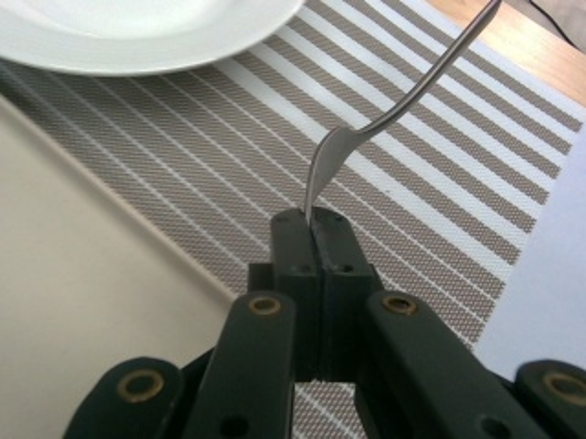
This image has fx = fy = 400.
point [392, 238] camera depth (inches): 8
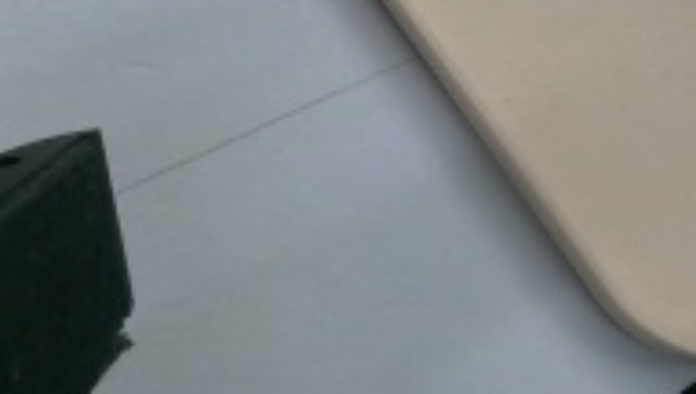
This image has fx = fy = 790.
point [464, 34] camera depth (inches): 8
